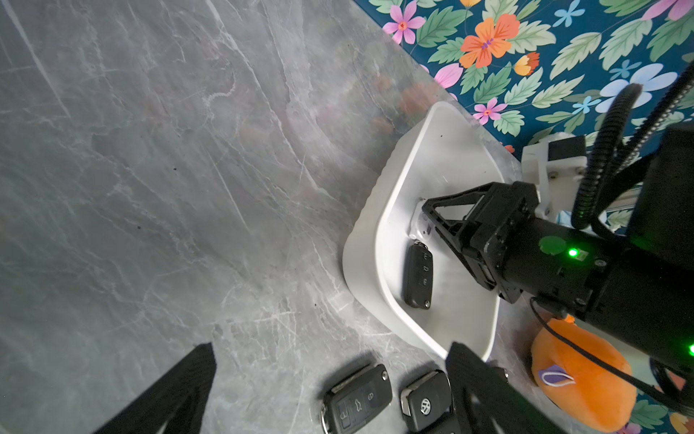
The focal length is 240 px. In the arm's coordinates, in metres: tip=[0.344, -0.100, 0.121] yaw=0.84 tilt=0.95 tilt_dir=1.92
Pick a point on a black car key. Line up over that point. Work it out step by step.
Black car key: at (418, 279)
Spot straight below the gripper: (256, 334)
Offset right in the picture ≈ 0.160 m
Offset up in the picture ≈ 0.044 m
Picture right, in the arm's axes = (cos(yaw), sin(yaw)) = (cos(0.84), sin(0.84)) = (0.667, 0.745)
Picture up, in the arm's axes = (-sin(yaw), cos(yaw)) = (-0.745, 0.667)
Move = offset right × picture right + offset up × picture up = 0.160 × (0.667, 0.745) + 0.044 × (-0.745, 0.667) = (0.074, 0.149) m
New position = tip + move = (0.344, -0.100) + (0.074, 0.149) = (0.418, 0.049) m
Length of the move = √(0.074² + 0.149²) = 0.166 m
Lined up already (within 0.02 m)? 0.166 ≥ 0.02, so no
